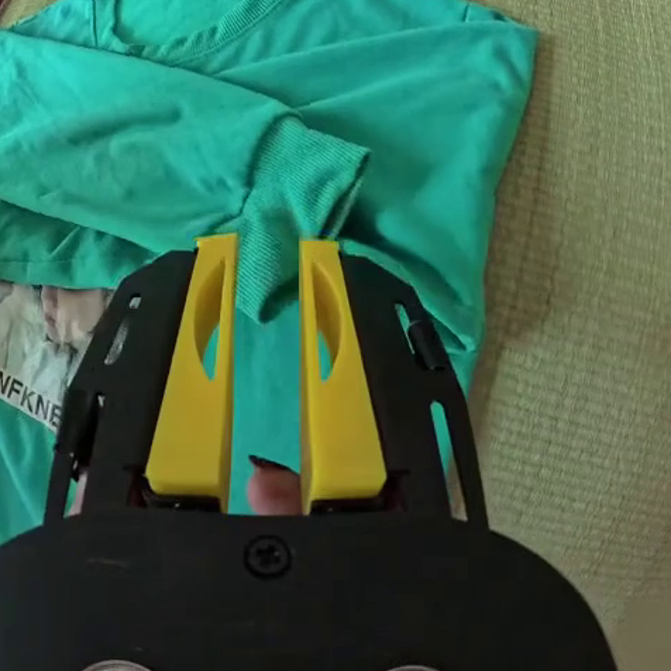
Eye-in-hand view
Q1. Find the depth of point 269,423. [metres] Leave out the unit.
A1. 0.258

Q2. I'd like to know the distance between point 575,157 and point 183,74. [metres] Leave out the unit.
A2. 0.314

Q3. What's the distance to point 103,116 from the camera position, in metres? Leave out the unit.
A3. 0.262

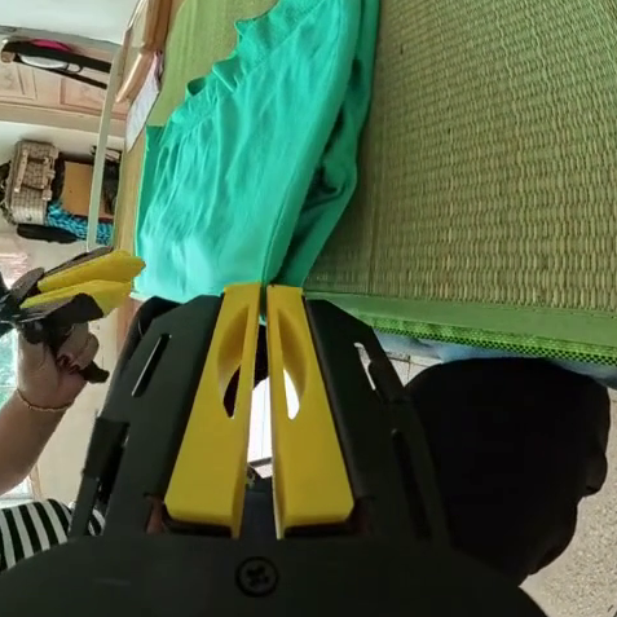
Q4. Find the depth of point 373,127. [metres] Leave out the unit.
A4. 0.272

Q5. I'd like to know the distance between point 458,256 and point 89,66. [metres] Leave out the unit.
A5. 1.781

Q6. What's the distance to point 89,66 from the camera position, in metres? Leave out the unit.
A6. 1.205

